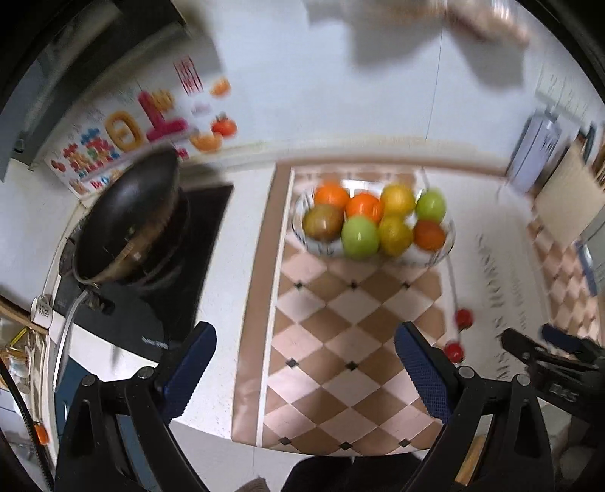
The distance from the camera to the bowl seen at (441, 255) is 32.5 cm.
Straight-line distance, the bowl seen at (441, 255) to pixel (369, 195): 15.1 cm.
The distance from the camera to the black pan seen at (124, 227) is 41.5 cm.
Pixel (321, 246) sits 37.4 cm from the camera.
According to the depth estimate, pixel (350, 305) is 33.7 cm from the camera.
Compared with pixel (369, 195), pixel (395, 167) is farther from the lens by 10.7 cm.
